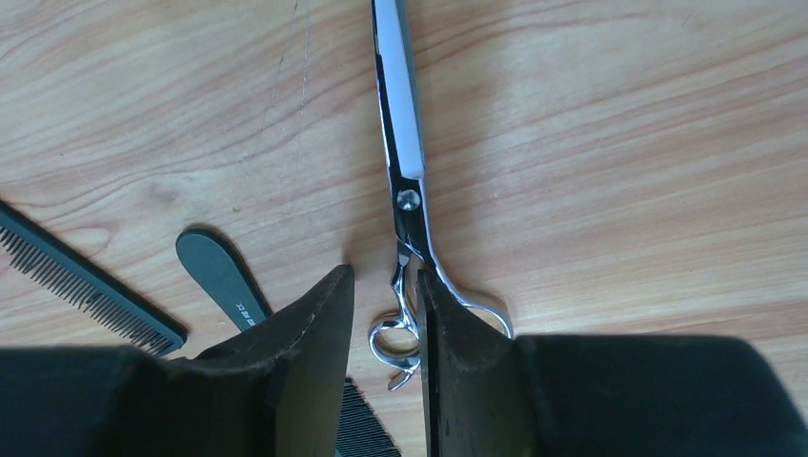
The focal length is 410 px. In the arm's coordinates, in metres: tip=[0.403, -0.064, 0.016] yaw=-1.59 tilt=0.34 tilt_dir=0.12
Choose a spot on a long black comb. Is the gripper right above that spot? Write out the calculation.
Long black comb: pixel (57, 267)
Where the gripper would land: (383, 273)
Error right in the picture ≈ -0.128 m
Error up in the picture ≈ -0.001 m
Picture right, in the arm's axes = (cos(yaw), sin(yaw)) = (cos(-1.59), sin(-1.59)) = (-0.019, -1.000)
Picture up, in the arm's axes = (-sin(yaw), cos(yaw)) = (1.000, -0.019)
Move = error right × picture right + error up × picture up = -0.128 × (-0.019, -1.000) + (-0.001) × (1.000, -0.019) = (0.001, 0.128) m
New position = tip + move = (0.403, -0.064) + (0.001, 0.128) = (0.404, 0.064) m
Length of the move = √(0.001² + 0.128²) = 0.128 m
Lined up (within 0.02 m)? 0.128 ≥ 0.02, so no
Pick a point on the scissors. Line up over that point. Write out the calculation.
Scissors: pixel (391, 26)
Where the gripper would land: (383, 273)
Error right in the picture ≈ 0.005 m
Error up in the picture ≈ 0.083 m
Picture right, in the arm's axes = (cos(yaw), sin(yaw)) = (cos(-1.59), sin(-1.59)) = (-0.019, -1.000)
Picture up, in the arm's axes = (-sin(yaw), cos(yaw)) = (1.000, -0.019)
Move = error right × picture right + error up × picture up = 0.005 × (-0.019, -1.000) + 0.083 × (1.000, -0.019) = (0.083, -0.007) m
New position = tip + move = (0.403, -0.064) + (0.083, -0.007) = (0.486, -0.071) m
Length of the move = √(0.083² + (-0.007)²) = 0.083 m
Lined up before moving (within 0.02 m)? 0.083 ≥ 0.02, so no
